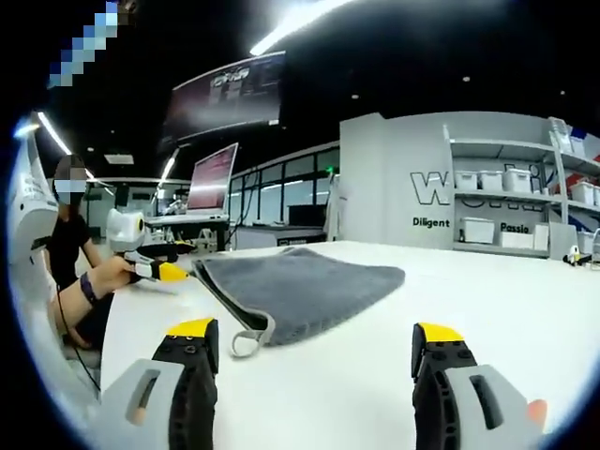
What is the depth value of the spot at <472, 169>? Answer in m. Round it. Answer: 1.85 m.
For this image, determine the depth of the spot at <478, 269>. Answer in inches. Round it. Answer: 17 in.
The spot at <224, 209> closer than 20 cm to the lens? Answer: No.
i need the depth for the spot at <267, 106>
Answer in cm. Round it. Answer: 54 cm.
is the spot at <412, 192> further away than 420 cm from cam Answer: No.
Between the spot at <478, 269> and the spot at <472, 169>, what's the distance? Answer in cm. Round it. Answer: 234 cm.
